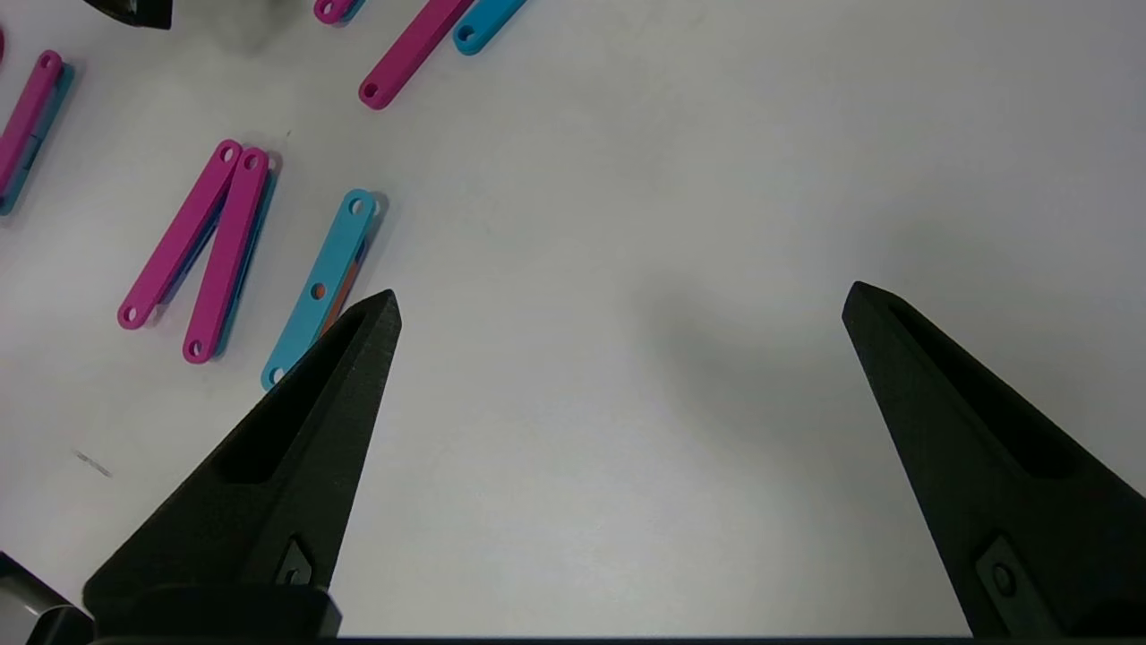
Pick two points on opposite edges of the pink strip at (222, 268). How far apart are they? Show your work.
Real size ≈ 12.9 cm
Endpoints: (196, 363), (257, 148)
Size in the image = sqrt((257 - 196)^2 + (363 - 148)^2) = 223 px
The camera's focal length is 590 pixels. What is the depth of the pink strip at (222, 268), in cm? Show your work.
Distance = focal length * real size / size in the image = 590 * 12.9 / 223 = 34.1 cm
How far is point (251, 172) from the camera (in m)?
0.336
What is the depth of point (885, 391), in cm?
10.9
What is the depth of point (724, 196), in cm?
27.2
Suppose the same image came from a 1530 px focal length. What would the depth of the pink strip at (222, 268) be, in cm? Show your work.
Distance = focal length * real size / size in the image = 1530 * 12.9 / 223 = 88.5 cm
